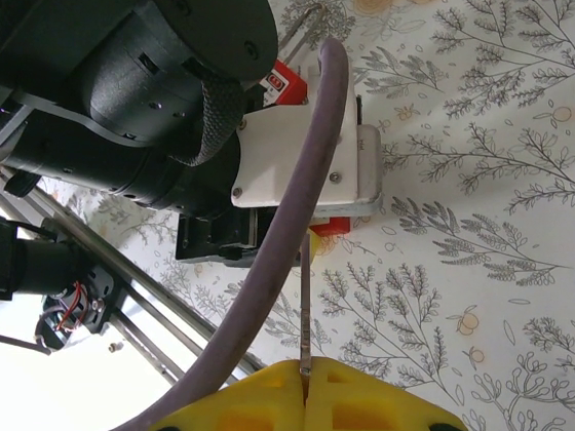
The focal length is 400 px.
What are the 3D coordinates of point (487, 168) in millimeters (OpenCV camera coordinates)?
(125, -29, 247)

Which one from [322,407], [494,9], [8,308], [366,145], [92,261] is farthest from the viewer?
[8,308]

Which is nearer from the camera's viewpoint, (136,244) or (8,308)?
(136,244)

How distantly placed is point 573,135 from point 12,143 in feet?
0.905

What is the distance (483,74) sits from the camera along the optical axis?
25.8 centimetres

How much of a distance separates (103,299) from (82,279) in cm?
5.0

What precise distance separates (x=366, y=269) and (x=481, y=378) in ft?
0.319

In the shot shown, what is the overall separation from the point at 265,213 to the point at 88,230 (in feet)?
1.186

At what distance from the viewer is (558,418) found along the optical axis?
0.203 meters

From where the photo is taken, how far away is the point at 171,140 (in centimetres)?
15.8

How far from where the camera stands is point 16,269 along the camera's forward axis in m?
0.417

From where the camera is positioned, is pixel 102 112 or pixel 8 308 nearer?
pixel 102 112

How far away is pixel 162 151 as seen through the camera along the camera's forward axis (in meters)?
0.179

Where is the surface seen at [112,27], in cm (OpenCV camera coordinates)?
(-4.8, -5.1, 11.1)

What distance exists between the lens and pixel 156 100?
0.421 feet

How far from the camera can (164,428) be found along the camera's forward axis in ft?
0.204

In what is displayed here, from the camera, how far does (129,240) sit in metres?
0.443
